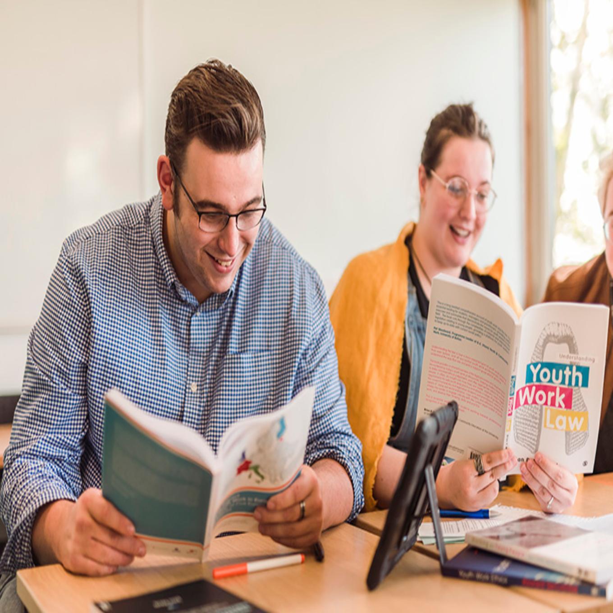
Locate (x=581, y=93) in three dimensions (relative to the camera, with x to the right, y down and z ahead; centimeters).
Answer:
(141, -109, 396)

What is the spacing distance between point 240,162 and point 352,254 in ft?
7.57

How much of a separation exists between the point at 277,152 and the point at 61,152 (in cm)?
98

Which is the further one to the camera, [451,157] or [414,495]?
[451,157]

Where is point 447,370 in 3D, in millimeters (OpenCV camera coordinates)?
(259, 118, 1420)

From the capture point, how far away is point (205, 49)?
3.38 m

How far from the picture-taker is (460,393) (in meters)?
1.41

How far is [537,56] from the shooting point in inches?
167

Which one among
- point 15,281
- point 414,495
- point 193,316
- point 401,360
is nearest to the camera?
point 414,495

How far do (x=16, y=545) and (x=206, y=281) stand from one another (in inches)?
23.3

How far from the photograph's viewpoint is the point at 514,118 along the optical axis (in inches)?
168

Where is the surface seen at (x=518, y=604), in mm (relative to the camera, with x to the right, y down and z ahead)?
(293, 412, 1068)

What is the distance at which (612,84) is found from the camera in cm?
373

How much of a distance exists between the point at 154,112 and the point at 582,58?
221 centimetres

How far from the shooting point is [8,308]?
295 cm

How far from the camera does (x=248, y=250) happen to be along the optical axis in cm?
157

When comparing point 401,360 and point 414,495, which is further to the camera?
point 401,360

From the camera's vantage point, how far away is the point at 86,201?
10.2 feet

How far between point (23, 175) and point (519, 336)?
7.45 ft

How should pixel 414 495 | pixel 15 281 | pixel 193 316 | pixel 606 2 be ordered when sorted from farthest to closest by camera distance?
pixel 606 2, pixel 15 281, pixel 193 316, pixel 414 495

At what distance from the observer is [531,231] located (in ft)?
14.1

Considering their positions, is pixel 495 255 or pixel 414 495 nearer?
pixel 414 495

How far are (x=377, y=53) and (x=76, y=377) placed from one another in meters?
2.83
